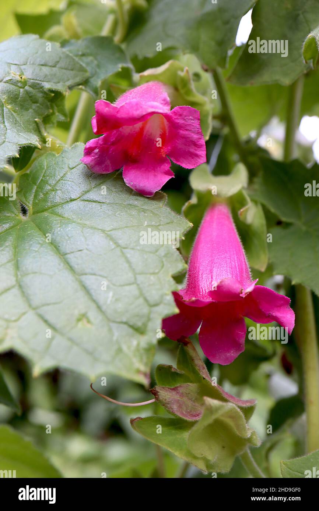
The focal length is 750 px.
[INFO] depth of the pink corolla tube located at (223, 292): 23.8 cm.
[INFO] the hairy stem located at (229, 114) depth (from camera): 35.4 cm.
[INFO] greater camera distance (point (66, 78), point (77, 254)): Point (66, 78).
